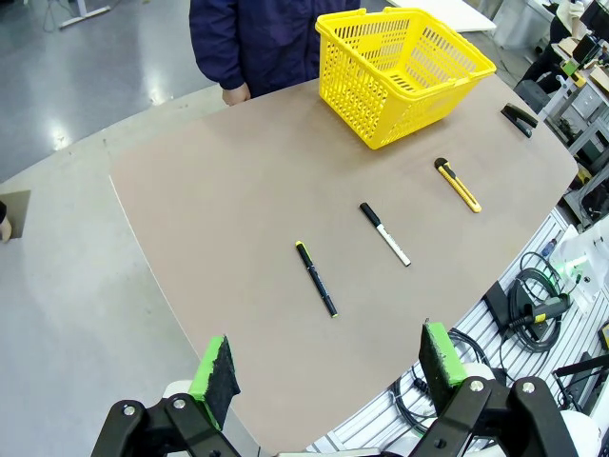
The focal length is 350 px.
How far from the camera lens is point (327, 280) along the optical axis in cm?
54.3

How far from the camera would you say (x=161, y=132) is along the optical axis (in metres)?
1.674

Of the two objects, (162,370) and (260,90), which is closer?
(260,90)

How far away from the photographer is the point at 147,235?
52.2cm

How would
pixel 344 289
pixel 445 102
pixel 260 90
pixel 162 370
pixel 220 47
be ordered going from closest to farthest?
1. pixel 344 289
2. pixel 445 102
3. pixel 220 47
4. pixel 260 90
5. pixel 162 370

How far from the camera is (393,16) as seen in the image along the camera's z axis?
0.656 m

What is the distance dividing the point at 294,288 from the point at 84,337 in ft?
3.741

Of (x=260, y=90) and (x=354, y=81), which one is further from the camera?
(x=260, y=90)

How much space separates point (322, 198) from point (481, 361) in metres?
0.489

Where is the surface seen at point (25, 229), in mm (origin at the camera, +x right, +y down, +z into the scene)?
(-1359, -12, 1295)

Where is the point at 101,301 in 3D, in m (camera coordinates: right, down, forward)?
(-0.837, 0.286, 1.242)

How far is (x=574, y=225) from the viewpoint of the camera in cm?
196.8

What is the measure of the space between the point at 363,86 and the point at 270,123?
0.203m

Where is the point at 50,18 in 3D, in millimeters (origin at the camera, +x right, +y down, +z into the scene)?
(-2341, -1982, 2104)

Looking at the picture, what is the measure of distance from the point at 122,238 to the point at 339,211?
115.8cm

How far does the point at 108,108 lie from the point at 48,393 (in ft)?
5.134

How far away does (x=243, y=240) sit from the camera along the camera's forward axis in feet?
1.797

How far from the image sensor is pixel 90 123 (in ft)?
5.419

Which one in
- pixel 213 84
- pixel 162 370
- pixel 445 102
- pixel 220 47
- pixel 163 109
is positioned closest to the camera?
pixel 445 102

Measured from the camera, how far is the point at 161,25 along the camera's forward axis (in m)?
2.186

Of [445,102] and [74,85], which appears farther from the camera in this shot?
[74,85]

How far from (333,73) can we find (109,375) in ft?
4.257

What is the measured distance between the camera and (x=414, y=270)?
1.893 ft
